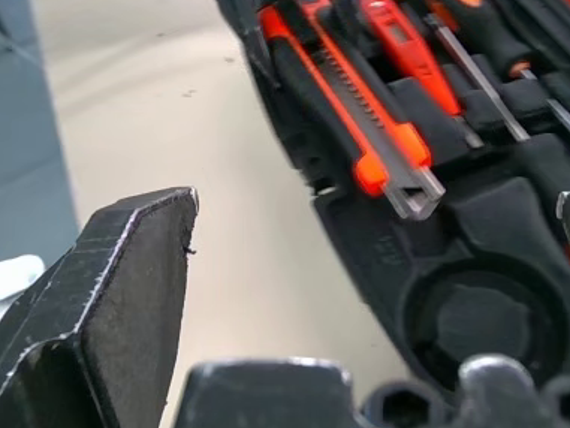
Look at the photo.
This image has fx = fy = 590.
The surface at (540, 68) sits 27.1 centimetres from the camera.
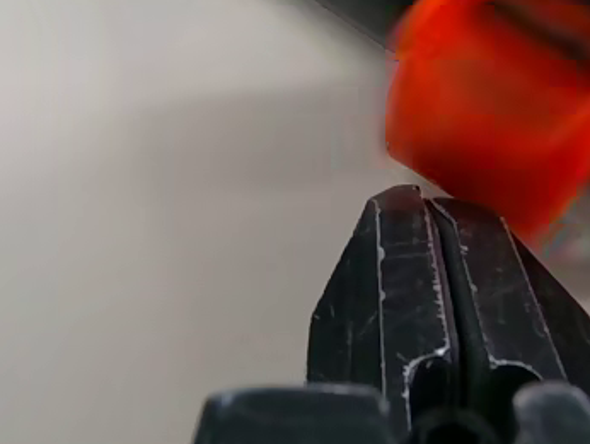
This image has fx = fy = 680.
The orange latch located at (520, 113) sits 8.0 centimetres from the camera.
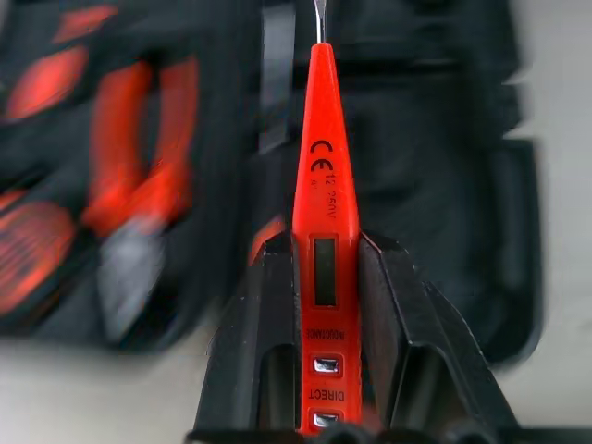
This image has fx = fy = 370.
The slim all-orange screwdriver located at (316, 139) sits 9.3 centimetres from the camera.
